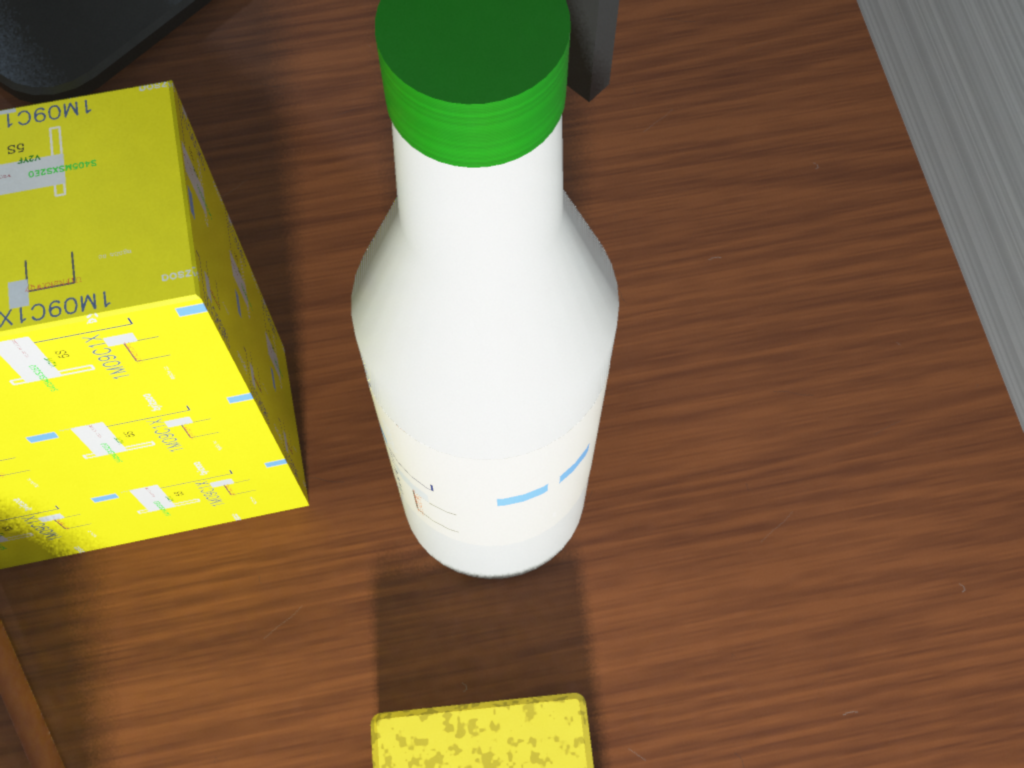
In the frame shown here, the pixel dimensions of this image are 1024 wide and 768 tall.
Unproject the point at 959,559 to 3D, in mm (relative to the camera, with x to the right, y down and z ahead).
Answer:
(144, 57, 387)

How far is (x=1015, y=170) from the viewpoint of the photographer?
1.245 ft

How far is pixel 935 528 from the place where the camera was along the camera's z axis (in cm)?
39.1

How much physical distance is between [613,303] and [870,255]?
0.653 feet

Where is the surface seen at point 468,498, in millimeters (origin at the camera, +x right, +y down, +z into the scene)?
(-11, 29, 308)

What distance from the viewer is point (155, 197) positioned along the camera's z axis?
0.266 metres

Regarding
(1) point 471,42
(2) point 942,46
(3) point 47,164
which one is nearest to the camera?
(1) point 471,42

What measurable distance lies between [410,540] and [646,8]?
232mm

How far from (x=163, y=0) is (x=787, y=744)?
0.351 meters

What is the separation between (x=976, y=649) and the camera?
1.234ft

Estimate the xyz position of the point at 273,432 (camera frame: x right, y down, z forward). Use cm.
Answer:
(-6.7, 1.4, 33.7)

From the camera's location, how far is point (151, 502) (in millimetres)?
360

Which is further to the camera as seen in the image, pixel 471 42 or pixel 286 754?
pixel 286 754

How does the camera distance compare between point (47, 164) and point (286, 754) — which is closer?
point (47, 164)

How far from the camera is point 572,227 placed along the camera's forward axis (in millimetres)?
238

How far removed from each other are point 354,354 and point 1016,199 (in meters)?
0.223

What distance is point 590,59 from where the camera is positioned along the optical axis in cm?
30.2

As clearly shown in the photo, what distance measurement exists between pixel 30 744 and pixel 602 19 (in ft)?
0.866

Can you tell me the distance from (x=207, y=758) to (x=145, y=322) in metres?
0.163

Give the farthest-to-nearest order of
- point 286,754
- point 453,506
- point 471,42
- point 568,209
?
point 286,754, point 453,506, point 568,209, point 471,42

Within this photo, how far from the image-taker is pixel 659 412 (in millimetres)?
407

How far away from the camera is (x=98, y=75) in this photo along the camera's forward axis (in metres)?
0.452
